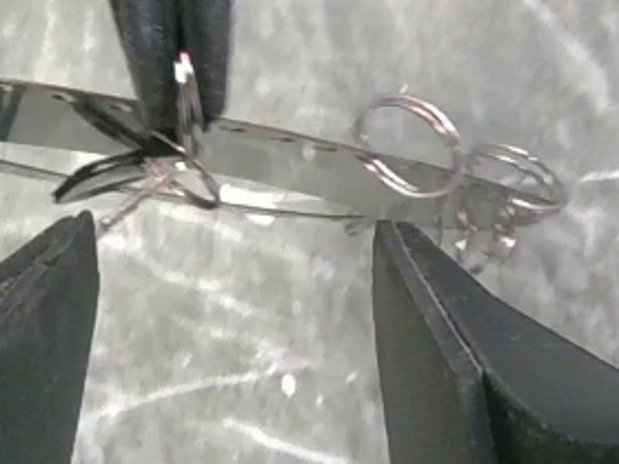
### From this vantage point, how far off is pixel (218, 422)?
43.0 centimetres.

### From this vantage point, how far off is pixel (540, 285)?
46.8 centimetres.

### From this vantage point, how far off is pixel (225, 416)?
43.1 centimetres.

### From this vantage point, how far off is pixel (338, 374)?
44.4 centimetres.

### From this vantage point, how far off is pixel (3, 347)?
9.8 centimetres.

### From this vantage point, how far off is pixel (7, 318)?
10.2 centimetres.

